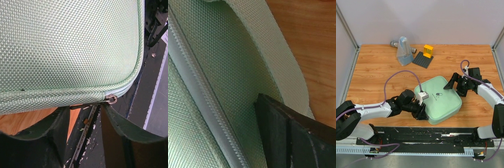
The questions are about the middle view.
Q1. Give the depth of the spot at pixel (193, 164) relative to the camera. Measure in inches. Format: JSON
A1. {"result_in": 5.3}

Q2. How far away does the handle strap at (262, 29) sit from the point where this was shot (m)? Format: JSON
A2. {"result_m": 0.138}

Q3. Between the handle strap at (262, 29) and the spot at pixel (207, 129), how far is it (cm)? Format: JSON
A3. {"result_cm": 6.1}

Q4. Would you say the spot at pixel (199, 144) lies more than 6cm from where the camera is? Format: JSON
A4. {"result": true}

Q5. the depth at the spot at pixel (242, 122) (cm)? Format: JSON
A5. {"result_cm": 13.4}

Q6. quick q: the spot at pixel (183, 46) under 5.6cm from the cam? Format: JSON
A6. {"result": false}

